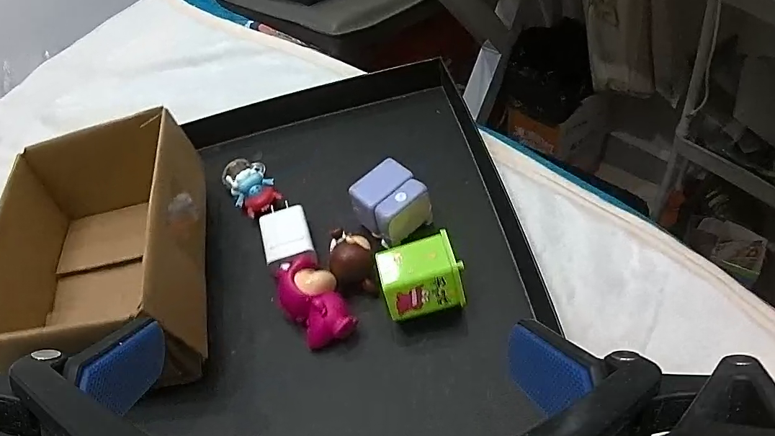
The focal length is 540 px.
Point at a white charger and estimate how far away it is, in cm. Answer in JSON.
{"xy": [285, 235], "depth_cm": 40.9}
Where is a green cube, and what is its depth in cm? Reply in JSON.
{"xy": [424, 287], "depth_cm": 33.0}
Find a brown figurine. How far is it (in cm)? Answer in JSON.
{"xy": [352, 259], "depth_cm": 36.9}
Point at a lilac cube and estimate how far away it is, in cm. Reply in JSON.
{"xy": [392, 197], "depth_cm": 38.2}
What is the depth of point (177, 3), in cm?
79.5
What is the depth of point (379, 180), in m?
0.395
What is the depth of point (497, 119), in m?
0.877
